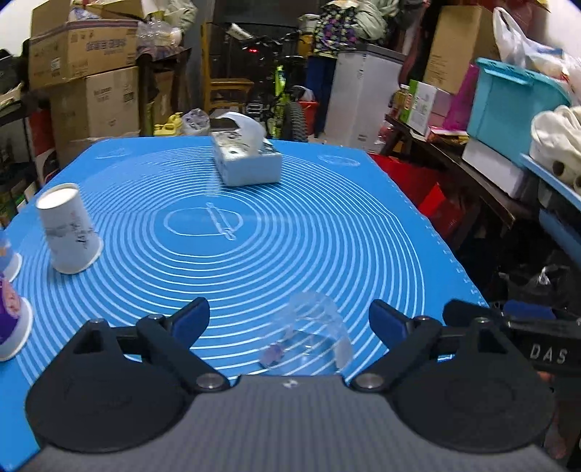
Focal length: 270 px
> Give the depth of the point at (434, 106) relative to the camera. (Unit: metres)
roughly 0.846 m
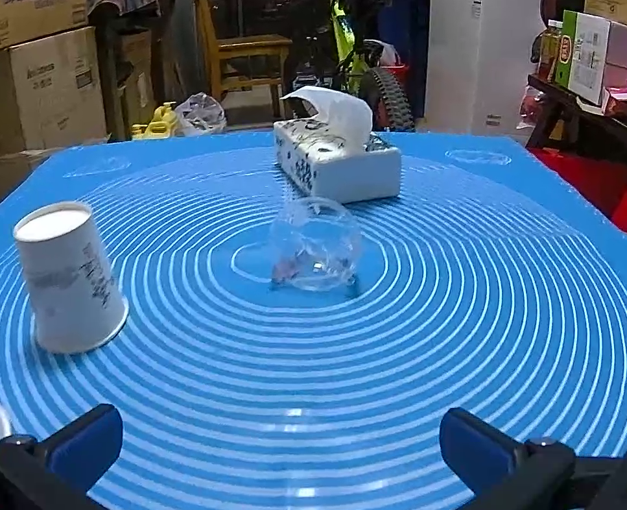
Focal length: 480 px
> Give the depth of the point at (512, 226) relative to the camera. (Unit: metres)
roughly 0.428 m
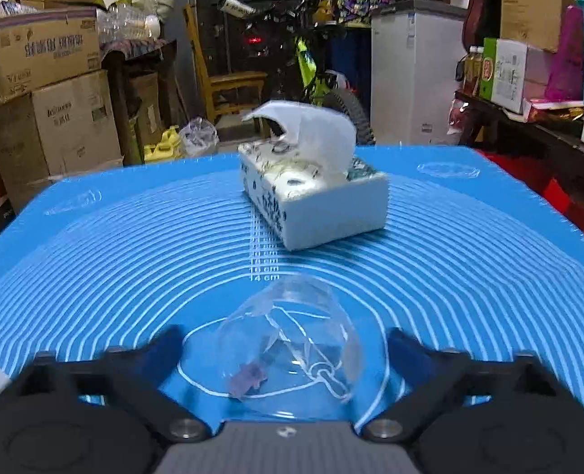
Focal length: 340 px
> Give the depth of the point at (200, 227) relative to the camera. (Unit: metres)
roughly 0.296 m
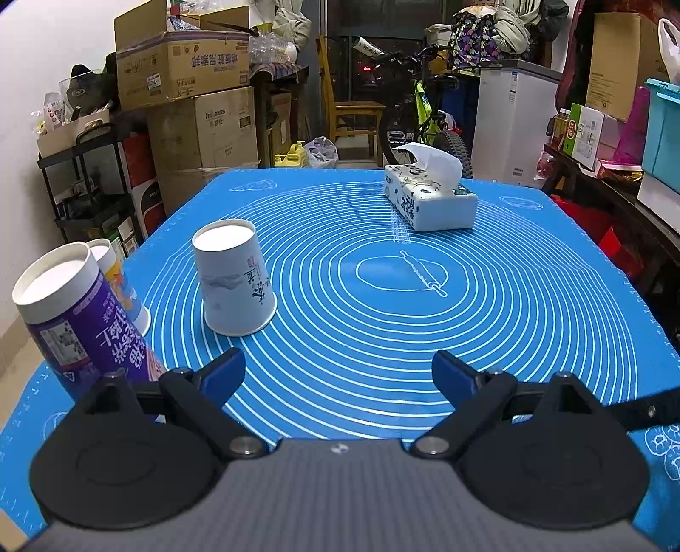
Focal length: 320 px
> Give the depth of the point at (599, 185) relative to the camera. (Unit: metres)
roughly 0.710 m
